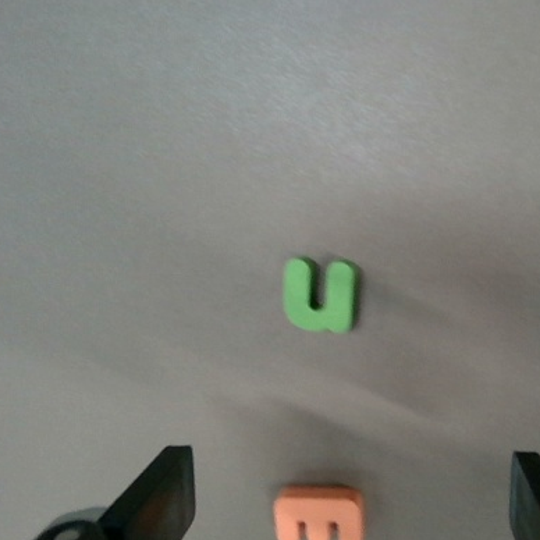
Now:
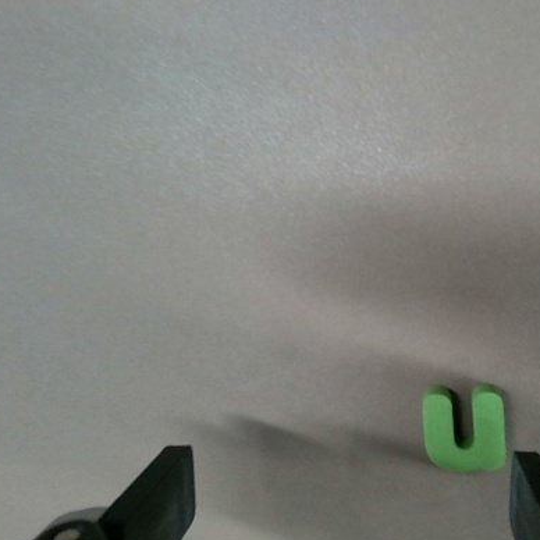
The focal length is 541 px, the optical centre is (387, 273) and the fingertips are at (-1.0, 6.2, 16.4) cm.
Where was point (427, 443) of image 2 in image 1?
[285, 301]
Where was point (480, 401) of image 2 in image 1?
[335, 271]
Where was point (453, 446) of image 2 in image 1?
[307, 307]
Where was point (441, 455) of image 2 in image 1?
[296, 314]
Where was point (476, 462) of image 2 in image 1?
[325, 324]
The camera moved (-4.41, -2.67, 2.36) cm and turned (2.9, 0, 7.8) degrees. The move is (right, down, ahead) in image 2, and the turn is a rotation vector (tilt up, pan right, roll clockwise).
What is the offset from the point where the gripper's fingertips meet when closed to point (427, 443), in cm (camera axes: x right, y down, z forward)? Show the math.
Same point in image 1: (285, 301)
Lens distortion: small
Corrected for the turn = (285, 301) rotated by (-2.9, 0, -7.8) degrees = (291, 342)
Shift in x = 291 - 427 = -136 px
Pixels from centre = 291 - 387 = -96 px
Depth = (focal length * move right - pixels from centre * move ahead) / shift = (541 * (-4.41) - (-96) * 2.36) / (-136) = (-2385.81 - (-226.56)) / (-136) = -2159.25 / (-136) = 15.9 cm
Right of the camera = (x - centre x) * depth / focal length = (427 - 387) * 15.9 / 541 = 1.2 cm
Down from the camera = (y - centre y) * depth / focal length = (443 - 273) * 15.9 / 541 = 5.0 cm
From the fingertips = (right, down, depth) - fingertips = (1.2, 5.0, 15.9) - (-1.0, 6.2, 16.4) = (2.2, -1.2, -0.5) cm
Would the fingertips close on that exact spot? maybe
